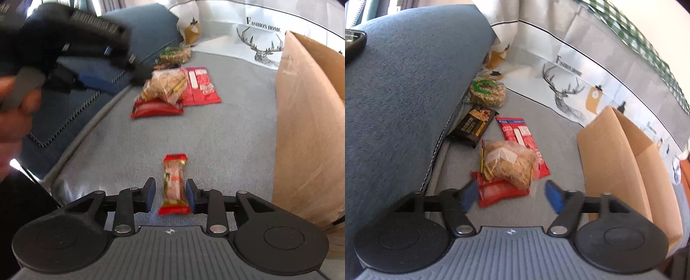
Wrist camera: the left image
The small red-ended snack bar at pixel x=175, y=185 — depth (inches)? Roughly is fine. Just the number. 5
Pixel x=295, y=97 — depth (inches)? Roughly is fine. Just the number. 6
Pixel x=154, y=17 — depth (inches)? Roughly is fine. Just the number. 13
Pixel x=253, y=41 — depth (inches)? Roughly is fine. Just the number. 16
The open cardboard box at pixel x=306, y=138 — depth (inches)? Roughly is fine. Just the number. 4
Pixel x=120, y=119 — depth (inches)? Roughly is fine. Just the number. 10
